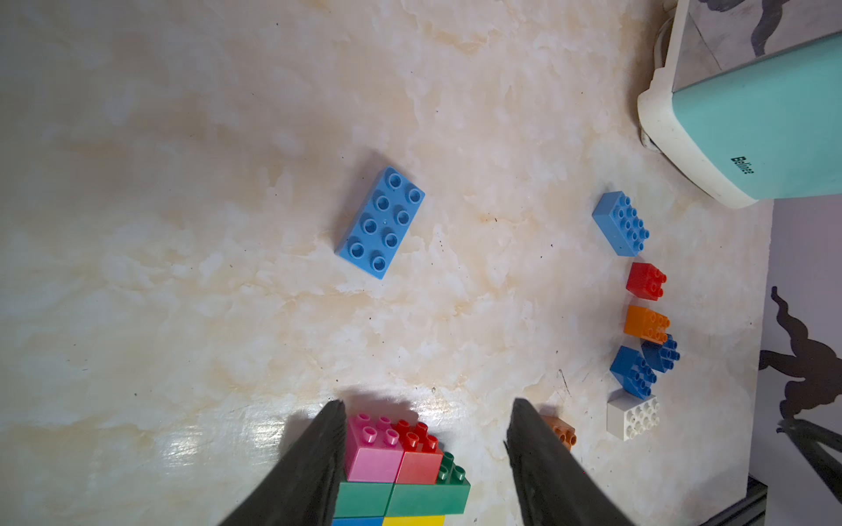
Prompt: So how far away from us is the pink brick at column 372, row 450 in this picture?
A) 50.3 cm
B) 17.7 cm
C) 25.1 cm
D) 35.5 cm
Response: B

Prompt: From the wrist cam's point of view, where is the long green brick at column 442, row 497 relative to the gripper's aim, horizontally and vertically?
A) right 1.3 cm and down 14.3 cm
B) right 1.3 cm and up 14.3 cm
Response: A

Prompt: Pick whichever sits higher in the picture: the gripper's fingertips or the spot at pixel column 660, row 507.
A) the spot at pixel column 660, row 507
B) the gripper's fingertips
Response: B

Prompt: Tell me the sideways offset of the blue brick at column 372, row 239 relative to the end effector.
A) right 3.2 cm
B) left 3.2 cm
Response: B

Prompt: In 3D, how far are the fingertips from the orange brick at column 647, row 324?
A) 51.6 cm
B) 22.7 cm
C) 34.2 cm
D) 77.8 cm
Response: C

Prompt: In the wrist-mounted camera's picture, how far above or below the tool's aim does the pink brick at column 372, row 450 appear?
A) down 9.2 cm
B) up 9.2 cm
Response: A

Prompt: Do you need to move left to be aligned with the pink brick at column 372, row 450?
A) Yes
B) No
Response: A

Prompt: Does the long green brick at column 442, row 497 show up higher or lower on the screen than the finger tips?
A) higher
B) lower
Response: B

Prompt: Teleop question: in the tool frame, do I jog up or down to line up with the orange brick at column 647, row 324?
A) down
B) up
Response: A

